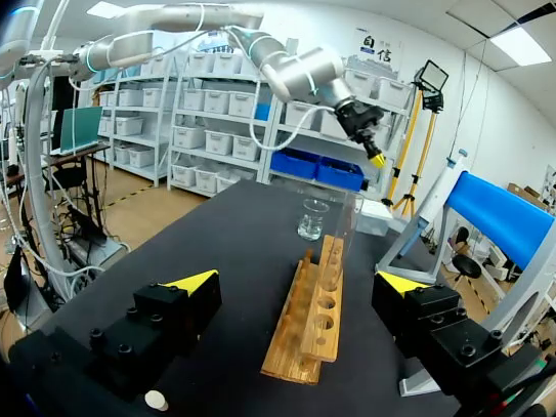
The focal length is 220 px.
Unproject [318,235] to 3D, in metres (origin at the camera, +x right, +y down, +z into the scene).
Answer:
(0.100, 0.066, 0.525)

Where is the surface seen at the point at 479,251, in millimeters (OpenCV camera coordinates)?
(2362, 558, 1681)

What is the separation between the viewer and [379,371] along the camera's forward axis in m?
0.207

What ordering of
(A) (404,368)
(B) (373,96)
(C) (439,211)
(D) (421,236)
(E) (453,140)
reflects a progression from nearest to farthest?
(A) (404,368), (B) (373,96), (E) (453,140), (C) (439,211), (D) (421,236)

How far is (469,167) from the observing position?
187.8 centimetres

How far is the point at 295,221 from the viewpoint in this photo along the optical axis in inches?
23.62

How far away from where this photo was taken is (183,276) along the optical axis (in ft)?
1.088

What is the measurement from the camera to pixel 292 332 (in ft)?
0.841

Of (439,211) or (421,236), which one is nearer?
(439,211)

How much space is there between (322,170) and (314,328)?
1723 millimetres

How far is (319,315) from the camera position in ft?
0.686

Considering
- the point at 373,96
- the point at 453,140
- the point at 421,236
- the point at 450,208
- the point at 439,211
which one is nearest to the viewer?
the point at 450,208

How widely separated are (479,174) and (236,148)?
3.031 m

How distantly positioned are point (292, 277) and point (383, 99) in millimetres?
1795

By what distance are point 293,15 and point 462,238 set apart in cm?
297.5

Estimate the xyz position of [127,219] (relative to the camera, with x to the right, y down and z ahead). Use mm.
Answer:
(-1430, 122, 1681)

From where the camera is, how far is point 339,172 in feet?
5.859

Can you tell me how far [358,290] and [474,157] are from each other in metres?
2.825

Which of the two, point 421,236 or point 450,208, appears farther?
point 421,236

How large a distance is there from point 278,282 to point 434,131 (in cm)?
254.0

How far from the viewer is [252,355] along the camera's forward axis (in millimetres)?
228

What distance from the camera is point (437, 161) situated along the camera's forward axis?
6.495 ft

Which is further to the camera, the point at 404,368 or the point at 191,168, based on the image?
the point at 191,168
